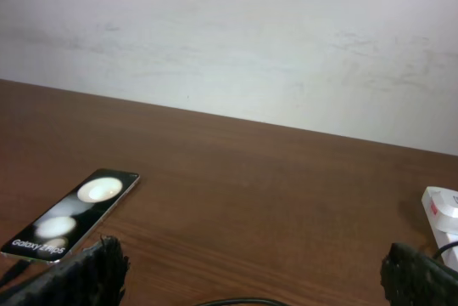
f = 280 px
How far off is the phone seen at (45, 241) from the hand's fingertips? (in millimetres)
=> 319
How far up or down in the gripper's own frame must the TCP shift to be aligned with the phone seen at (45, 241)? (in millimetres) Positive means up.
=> -144
